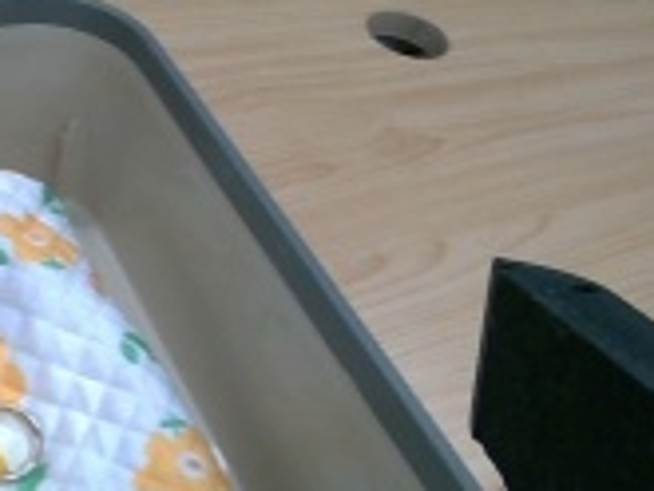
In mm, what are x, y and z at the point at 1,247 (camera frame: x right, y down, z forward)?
(-102, 0, 257)

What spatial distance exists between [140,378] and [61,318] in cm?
3.0

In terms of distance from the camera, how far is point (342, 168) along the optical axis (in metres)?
0.414

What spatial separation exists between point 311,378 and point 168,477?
0.050 metres

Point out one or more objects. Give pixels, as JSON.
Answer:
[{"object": "small metal ring", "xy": [13, 441]}]

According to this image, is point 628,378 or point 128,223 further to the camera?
point 128,223

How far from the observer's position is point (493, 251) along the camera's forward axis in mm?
404

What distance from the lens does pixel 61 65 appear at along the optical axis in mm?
299

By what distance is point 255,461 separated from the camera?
268mm

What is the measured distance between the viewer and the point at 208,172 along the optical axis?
0.263m

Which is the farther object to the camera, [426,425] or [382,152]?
[382,152]

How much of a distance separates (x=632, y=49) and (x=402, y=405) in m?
0.438

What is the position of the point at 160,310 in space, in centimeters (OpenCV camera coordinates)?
(-6.0, 2.4, 30.4)

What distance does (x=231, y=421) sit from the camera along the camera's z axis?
0.912 ft

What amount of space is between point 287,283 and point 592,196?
26.0 centimetres

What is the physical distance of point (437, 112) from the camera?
0.471 meters

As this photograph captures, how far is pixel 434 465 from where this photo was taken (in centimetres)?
20.2

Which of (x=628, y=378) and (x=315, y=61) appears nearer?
(x=628, y=378)
